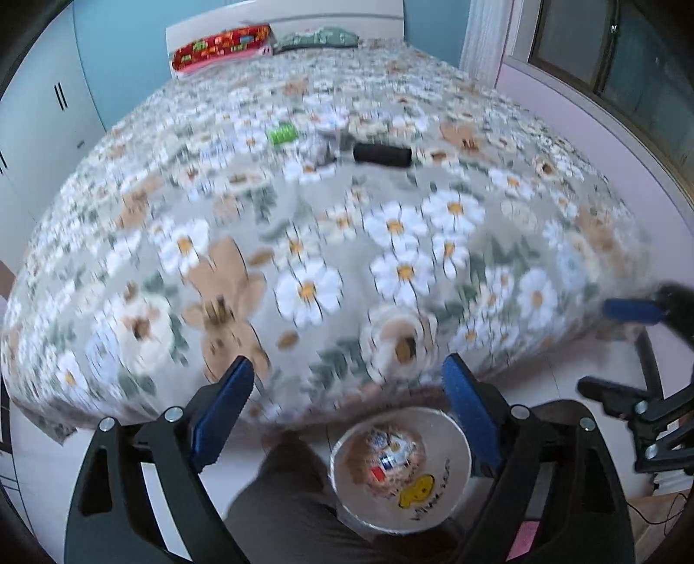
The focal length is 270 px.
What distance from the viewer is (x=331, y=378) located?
24.1cm

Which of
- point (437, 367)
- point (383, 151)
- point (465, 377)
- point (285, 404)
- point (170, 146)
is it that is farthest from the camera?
point (170, 146)

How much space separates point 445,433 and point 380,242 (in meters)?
0.403

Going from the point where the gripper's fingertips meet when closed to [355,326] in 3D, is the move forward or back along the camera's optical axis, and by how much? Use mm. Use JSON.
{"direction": "forward", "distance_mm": 110}

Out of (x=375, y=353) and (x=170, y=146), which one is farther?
(x=170, y=146)

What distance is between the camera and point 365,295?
0.806 feet

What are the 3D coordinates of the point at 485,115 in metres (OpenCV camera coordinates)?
(0.355, -0.458, 0.526)

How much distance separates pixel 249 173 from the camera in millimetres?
358

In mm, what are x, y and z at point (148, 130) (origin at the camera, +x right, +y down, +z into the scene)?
(-683, -534, 578)

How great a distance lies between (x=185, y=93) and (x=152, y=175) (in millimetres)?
873

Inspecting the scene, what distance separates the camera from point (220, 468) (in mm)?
566

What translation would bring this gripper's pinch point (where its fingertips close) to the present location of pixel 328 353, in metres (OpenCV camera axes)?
(-0.020, 0.024, 0.107)

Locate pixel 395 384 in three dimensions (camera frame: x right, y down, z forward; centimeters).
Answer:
(4.8, 10.2, 26.9)

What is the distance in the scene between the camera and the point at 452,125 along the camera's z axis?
0.463m

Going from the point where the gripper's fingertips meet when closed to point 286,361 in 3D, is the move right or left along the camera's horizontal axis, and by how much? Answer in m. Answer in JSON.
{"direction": "left", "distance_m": 0.059}

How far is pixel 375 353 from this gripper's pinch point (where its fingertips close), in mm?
121

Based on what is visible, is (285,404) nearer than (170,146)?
Yes

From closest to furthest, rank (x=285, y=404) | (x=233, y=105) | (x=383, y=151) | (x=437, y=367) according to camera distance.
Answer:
(x=285, y=404)
(x=437, y=367)
(x=383, y=151)
(x=233, y=105)

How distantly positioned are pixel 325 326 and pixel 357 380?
63mm

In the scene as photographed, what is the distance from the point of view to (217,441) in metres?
0.072

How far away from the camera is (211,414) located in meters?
0.074

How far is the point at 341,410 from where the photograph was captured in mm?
277

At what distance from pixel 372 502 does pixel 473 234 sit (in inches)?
21.38

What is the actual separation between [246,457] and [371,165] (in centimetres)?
76.1

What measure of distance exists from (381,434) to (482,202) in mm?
566

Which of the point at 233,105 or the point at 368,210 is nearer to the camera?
the point at 368,210

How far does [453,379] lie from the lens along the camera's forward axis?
103mm
